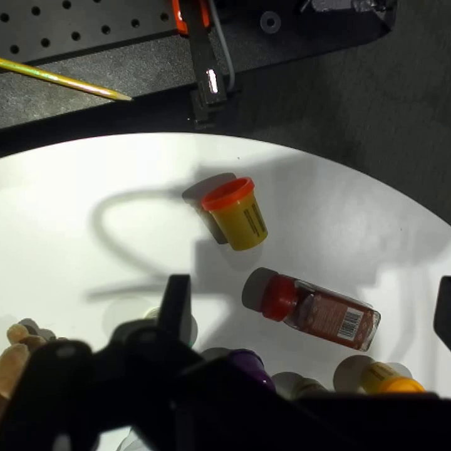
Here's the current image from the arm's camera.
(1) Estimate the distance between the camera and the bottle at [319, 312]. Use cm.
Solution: Depth: 43.5 centimeters.
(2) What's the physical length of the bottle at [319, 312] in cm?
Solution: Approximately 11.5 centimeters.
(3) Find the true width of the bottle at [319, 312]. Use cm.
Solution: Probably around 4.6 centimeters.
